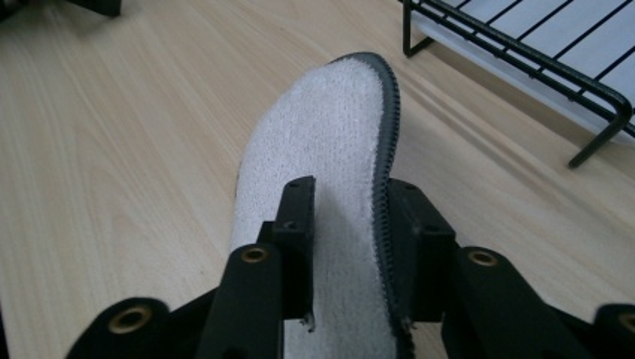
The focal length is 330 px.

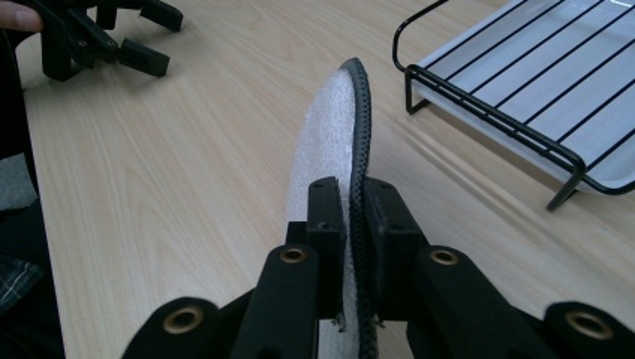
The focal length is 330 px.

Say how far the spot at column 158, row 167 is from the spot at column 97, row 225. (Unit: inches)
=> about 2.3 in
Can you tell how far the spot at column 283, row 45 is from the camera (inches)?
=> about 12.3 in
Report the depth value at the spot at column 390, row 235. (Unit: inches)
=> about 2.8 in
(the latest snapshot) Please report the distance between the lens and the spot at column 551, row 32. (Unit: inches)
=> about 9.6 in
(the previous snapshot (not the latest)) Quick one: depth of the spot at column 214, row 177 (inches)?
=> about 7.2 in
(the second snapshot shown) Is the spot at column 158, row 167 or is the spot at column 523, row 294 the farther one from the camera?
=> the spot at column 158, row 167
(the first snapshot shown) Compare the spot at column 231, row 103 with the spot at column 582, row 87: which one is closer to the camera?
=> the spot at column 582, row 87
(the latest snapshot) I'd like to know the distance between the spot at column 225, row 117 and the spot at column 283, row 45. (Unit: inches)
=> about 3.9 in
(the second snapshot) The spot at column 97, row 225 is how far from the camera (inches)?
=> about 9.2 in
